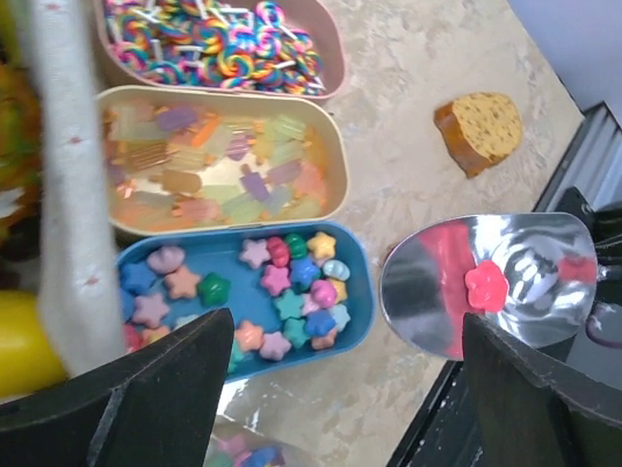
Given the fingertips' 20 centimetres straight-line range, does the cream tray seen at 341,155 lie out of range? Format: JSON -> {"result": true}
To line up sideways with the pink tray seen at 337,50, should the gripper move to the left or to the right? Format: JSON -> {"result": "left"}
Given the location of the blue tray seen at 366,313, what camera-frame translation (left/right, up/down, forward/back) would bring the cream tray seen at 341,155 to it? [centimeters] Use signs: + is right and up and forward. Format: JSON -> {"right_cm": 2.0, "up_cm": -13.0, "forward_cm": -0.8}
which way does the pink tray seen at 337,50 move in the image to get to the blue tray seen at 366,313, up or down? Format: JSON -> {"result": "down"}
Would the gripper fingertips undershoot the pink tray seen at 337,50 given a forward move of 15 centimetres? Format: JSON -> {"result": true}
